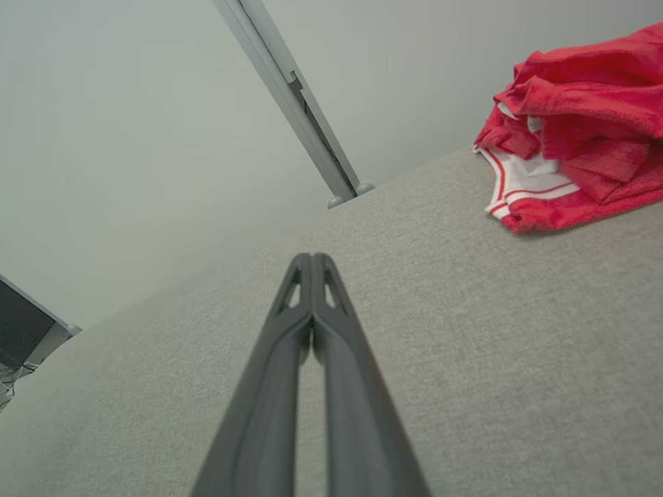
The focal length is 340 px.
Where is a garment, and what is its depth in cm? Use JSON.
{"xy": [615, 117], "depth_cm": 18.7}
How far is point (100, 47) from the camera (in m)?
0.609
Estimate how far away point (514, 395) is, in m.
0.169
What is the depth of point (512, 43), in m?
0.565
